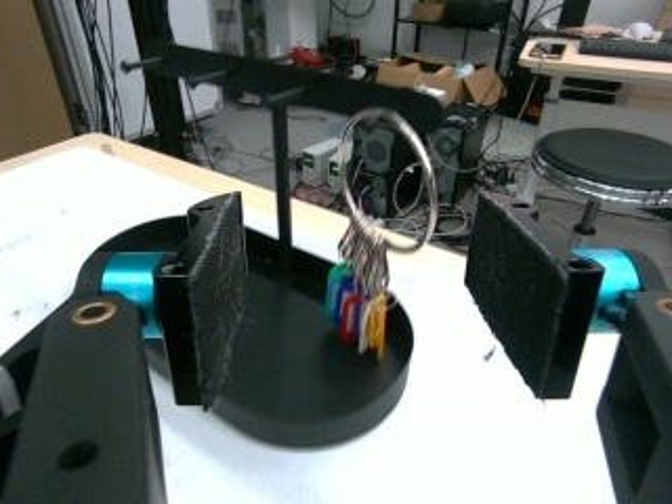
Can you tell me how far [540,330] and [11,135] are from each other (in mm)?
2113

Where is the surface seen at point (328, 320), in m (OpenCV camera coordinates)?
(-0.006, 0.056, 0.373)

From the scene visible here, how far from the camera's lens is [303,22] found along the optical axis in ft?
10.41

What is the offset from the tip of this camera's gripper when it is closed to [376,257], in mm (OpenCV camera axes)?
(20, -5, 171)

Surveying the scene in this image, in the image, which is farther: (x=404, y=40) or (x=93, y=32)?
(x=404, y=40)

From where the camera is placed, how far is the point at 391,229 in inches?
67.08

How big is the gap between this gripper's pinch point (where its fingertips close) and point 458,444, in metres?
0.22

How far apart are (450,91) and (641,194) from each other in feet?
5.29

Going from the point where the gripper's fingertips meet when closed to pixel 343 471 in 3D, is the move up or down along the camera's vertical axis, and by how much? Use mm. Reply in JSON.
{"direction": "down", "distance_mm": 121}

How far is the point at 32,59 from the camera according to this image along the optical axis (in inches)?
65.87

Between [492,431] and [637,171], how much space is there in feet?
2.65

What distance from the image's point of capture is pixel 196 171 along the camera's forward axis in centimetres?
64.7

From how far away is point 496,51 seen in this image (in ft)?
9.78

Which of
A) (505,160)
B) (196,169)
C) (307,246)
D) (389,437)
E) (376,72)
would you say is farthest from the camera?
(376,72)

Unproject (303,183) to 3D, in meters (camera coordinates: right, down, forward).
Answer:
(-0.139, -0.289, 1.928)

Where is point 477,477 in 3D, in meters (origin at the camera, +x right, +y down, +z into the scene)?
(0.082, 0.132, 0.267)

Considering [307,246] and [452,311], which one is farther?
[307,246]

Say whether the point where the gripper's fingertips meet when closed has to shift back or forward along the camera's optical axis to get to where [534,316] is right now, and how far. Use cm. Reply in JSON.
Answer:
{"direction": "back", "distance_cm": 2.6}

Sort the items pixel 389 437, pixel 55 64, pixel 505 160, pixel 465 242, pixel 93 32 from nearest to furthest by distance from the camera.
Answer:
pixel 389 437 → pixel 93 32 → pixel 465 242 → pixel 55 64 → pixel 505 160

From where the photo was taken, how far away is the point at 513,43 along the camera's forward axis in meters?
2.65

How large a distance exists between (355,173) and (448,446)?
4.603ft

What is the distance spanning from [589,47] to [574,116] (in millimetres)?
378

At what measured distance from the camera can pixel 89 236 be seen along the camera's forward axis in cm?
47.4

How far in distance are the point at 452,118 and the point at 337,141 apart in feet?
1.68

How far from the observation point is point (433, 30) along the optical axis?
3.12 metres

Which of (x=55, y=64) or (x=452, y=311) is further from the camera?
(x=55, y=64)

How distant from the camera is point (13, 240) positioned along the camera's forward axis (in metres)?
0.46
